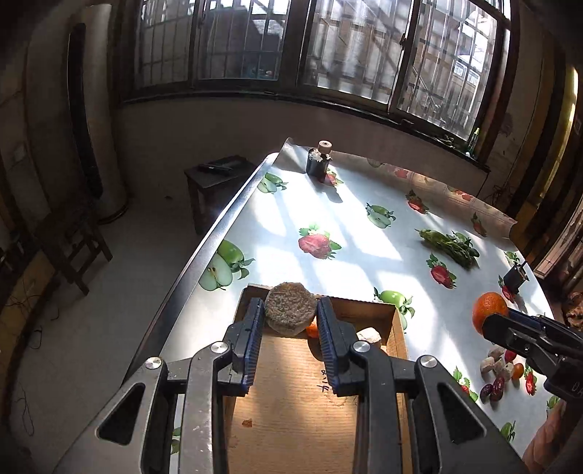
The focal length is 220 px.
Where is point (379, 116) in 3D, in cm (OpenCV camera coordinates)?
(48.3, -69.7, 100.2)

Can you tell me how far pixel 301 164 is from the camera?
584 mm

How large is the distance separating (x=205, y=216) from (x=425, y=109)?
4.758 ft

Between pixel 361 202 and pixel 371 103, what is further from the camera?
pixel 371 103

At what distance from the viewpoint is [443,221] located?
526 millimetres

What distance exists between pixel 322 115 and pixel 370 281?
1031mm

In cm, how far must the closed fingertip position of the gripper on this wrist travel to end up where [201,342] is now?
16.4

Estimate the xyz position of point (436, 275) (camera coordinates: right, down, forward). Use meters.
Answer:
(0.289, 0.059, 0.372)

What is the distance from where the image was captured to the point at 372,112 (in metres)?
1.040

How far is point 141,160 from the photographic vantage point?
137.0cm

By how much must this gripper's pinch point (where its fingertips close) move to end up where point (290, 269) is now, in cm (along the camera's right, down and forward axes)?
(0.1, 0.3, 21.2)

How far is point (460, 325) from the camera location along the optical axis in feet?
0.958

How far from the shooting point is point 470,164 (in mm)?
989

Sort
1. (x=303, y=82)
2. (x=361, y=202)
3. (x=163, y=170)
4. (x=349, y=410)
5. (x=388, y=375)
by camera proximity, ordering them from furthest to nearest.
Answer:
(x=163, y=170) > (x=303, y=82) > (x=361, y=202) > (x=349, y=410) > (x=388, y=375)

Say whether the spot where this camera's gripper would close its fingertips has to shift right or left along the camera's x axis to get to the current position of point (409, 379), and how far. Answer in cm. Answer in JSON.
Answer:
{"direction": "right", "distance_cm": 4.3}

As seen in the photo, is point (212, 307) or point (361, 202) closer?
point (212, 307)

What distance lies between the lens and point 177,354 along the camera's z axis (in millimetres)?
205

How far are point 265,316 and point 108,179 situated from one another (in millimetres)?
1806

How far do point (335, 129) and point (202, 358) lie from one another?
4.087 feet

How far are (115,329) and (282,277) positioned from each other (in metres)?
1.110

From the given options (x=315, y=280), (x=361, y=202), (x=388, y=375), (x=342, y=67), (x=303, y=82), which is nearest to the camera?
(x=388, y=375)

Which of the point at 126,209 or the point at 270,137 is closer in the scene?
the point at 270,137

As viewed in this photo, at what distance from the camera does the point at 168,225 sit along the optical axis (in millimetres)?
1428

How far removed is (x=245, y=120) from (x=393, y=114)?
0.858 meters

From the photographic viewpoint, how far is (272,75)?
3.610ft

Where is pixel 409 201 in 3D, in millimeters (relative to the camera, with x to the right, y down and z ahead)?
(336, -125, 564)

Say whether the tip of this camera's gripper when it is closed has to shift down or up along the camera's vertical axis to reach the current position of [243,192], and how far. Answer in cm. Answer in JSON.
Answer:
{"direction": "up", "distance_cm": 14.7}
